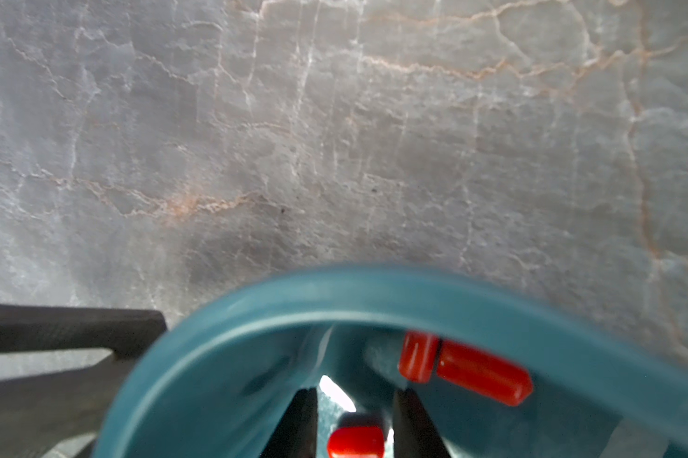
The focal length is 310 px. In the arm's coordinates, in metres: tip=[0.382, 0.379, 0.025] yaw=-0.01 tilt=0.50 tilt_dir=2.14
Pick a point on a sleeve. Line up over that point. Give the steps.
Sleeve: pixel (356, 445)
Spot straight below the gripper: (362, 391)
Error right in the image ≈ -0.001 m
Error up in the image ≈ -0.016 m
Image right, in the arm's axes = (cos(yaw), sin(yaw)) = (cos(-0.01), sin(-0.01)) = (1.000, -0.010)
Image up, in the arm's axes = (-sin(yaw), cos(yaw)) = (0.010, 1.000)
Move = error right · image right + error up · image up = -0.001 · (1.000, -0.010) + (-0.016) · (0.010, 1.000) = (-0.001, -0.016) m
Goal = tip + move = (0.382, 0.379) + (-0.001, -0.016) = (0.381, 0.363) m
Distance to move = √((-0.001)² + (-0.016)²) = 0.016 m
Lined up before moving (within 0.02 m)? 0.016 < 0.02, so yes
